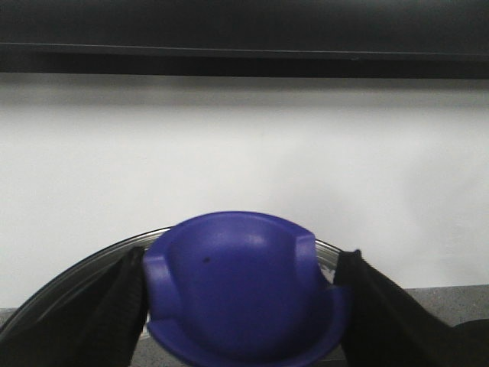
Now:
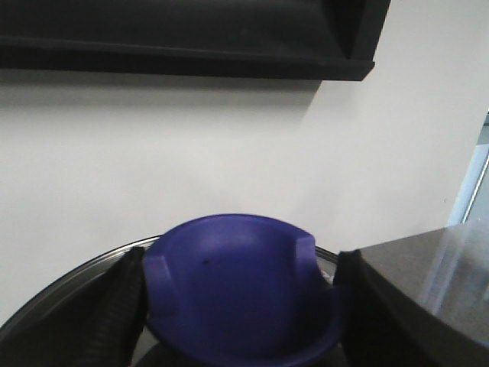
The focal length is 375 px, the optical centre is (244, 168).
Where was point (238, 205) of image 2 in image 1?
[472, 210]
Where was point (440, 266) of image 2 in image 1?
out of view
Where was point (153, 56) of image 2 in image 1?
[439, 64]
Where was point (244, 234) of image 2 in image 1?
moved
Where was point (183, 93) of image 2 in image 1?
[438, 96]
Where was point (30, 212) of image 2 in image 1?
[291, 194]
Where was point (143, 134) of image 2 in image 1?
[392, 134]
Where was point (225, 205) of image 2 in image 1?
[458, 209]
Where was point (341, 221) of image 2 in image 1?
out of view
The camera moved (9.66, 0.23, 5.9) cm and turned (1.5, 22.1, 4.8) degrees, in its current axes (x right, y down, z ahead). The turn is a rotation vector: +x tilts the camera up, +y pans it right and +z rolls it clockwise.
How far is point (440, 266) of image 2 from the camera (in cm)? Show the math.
Match in image 1: out of view, so can't triangulate
Depth ≈ 63.4 cm
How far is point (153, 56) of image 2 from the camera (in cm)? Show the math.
Match in image 1: (439, 64)
Lens distortion: small
With the camera's turn undone = (439, 64) rotated by (-1.5, -22.1, -4.8) degrees = (271, 76)
Shift in x = 271 - 153 = 118 px
Pixels from centre = 271 - 244 = 27 px
Depth = (focal length × move right - pixels from centre × move ahead) / shift = (375 × 9.66 - 27 × 5.9) / 118 = (3622.5 - 159.3) / 118 = 3463.2 / 118 = 29.3 cm
